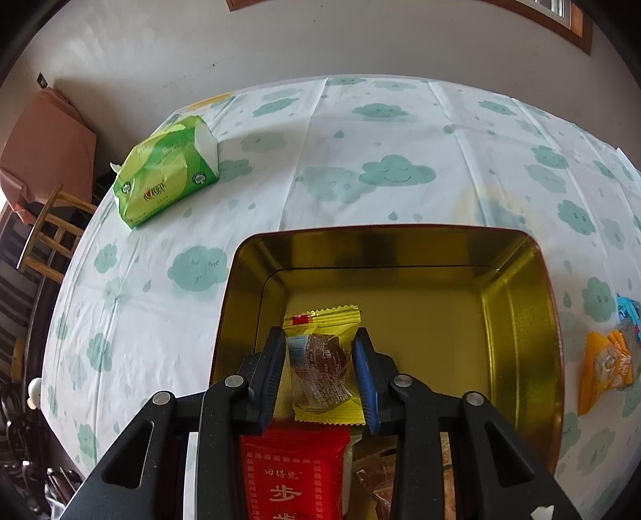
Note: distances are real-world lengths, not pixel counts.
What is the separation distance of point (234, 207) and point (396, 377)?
20.0 cm

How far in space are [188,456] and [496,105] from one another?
55.7 cm

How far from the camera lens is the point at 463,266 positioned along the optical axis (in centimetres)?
14.8

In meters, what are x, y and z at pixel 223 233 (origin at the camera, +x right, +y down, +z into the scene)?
(-0.084, -0.034, 0.205)

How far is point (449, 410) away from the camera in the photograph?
6.5 cm

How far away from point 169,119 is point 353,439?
2.109 ft

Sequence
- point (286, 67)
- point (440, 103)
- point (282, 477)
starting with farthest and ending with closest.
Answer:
point (286, 67) → point (440, 103) → point (282, 477)

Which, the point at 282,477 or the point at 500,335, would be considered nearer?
the point at 282,477

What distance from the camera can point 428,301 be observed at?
14.8cm

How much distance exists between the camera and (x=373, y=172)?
8.08 inches

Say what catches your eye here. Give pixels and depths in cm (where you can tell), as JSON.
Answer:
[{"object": "green tissue pack", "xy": [168, 171], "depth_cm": 20.6}, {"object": "wooden chair", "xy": [48, 236]}]

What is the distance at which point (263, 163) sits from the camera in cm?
23.9

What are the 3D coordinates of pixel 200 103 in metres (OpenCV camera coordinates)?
(-0.257, -0.366, 0.398)

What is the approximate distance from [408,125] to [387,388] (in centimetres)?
26.8

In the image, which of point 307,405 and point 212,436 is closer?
point 212,436

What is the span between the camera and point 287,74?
0.814m

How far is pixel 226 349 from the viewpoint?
0.116 meters

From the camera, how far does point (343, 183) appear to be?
0.205 meters
